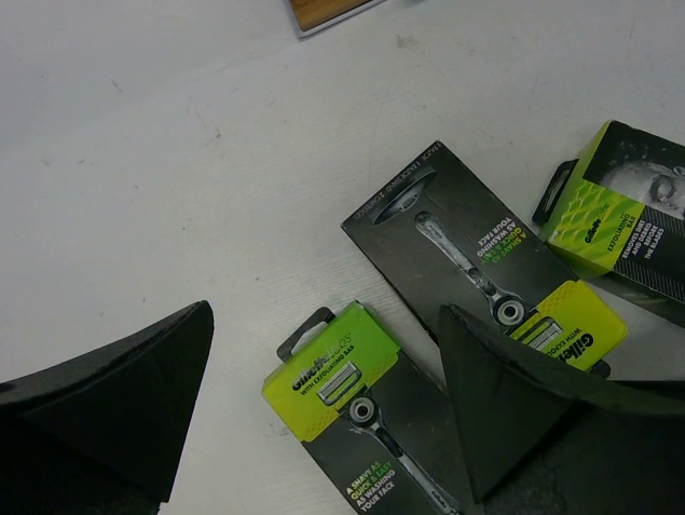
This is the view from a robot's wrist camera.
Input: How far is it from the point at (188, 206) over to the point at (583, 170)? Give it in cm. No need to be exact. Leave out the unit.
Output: 33
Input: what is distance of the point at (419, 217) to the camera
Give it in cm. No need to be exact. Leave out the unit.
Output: 30
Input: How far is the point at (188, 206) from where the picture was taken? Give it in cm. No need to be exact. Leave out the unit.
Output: 40
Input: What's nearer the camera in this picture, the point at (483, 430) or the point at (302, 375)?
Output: point at (483, 430)
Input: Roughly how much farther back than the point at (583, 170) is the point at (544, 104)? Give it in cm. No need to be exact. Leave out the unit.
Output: 6
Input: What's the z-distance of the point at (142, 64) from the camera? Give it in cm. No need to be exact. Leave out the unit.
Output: 43
